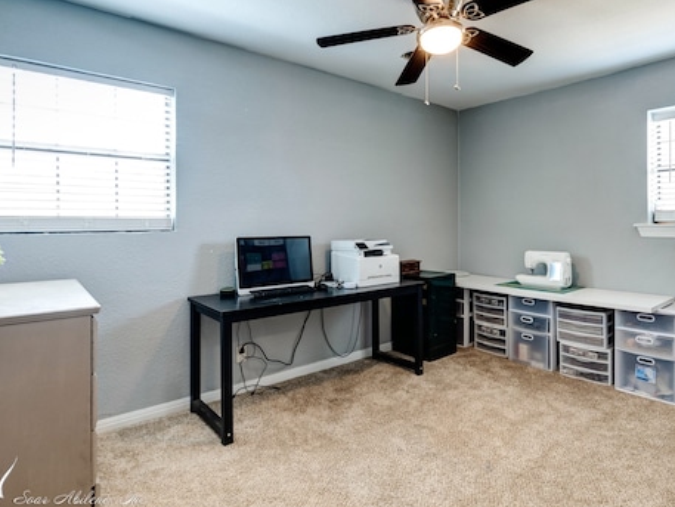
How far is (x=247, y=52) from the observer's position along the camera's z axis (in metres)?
3.05

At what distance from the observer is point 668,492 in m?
1.83

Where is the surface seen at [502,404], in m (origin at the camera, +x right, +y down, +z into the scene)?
(1.10, 0.99, 2.79)

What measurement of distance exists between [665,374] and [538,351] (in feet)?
2.92

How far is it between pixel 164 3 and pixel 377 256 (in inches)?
82.7

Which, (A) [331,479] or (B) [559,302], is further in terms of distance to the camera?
(B) [559,302]

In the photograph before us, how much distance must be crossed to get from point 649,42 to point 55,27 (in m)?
3.64

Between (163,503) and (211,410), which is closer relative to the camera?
(163,503)

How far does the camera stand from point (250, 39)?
2.84 meters

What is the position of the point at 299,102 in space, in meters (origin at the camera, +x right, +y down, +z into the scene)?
(-0.29, -1.18, 3.32)

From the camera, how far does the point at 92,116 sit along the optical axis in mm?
2587

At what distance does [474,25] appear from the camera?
2539 millimetres

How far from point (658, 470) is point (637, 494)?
27 cm

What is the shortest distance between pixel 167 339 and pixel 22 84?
1.62 meters

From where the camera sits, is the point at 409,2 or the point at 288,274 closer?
the point at 409,2

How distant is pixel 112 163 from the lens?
2.67m

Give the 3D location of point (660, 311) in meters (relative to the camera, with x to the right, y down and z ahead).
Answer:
(2.19, 0.39, 2.72)

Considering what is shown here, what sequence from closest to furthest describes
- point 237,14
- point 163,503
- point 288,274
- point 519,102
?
point 163,503, point 237,14, point 288,274, point 519,102

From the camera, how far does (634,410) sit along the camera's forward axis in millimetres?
2640

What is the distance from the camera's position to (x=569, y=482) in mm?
1946

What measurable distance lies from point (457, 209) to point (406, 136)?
1044 millimetres

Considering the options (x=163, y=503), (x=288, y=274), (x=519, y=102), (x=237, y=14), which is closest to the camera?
(x=163, y=503)

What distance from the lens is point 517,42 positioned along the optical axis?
2.69m
